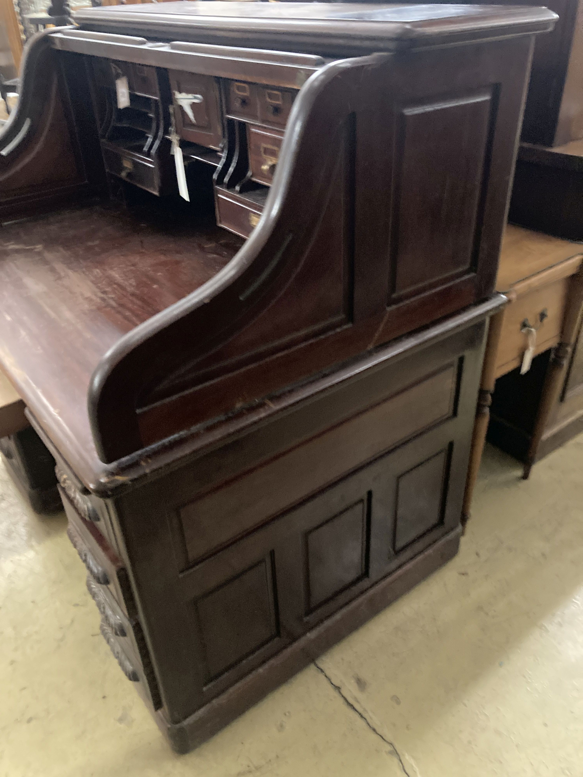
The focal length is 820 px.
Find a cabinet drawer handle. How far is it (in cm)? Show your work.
Pixel: (119, 653)
Edge pixels: (101, 622), (136, 681)
Size in the image = √((136 - 101)² + (681 - 622)²) = 69 px
Actual size ≈ 12.4 cm
Distance from the camera = focal length × actual size / size in the image = 820 × 12.4 / 69 = 147.4 cm
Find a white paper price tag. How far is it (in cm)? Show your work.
Pixel: (180, 171)
Edge pixels: (175, 141), (187, 201)
Size in the image = √((187 - 175)² + (201 - 141)²) = 61 px
Actual size ≈ 11.0 cm
Distance from the camera = focal length × actual size / size in the image = 820 × 11.0 / 61 = 147.9 cm
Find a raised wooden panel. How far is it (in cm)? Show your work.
Pixel: (315, 465)
Edge pixels: (184, 537), (455, 383)
Size in the image = √((455 - 184)² + (537 - 383)²) = 312 px
Actual size ≈ 51.7 cm
Distance from the camera = focal length × actual size / size in the image = 820 × 51.7 / 312 = 135.9 cm
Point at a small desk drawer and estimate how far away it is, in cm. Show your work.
Pixel: (532, 315)
Edge pixels: (496, 376), (567, 277)
Size in the image = √((567 - 496)² + (376 - 277)²) = 122 px
Actual size ≈ 25.2 cm
Distance from the camera = focal length × actual size / size in the image = 820 × 25.2 / 122 = 169.4 cm
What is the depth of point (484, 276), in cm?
142.8
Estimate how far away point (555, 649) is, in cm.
162.9
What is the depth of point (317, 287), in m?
1.169
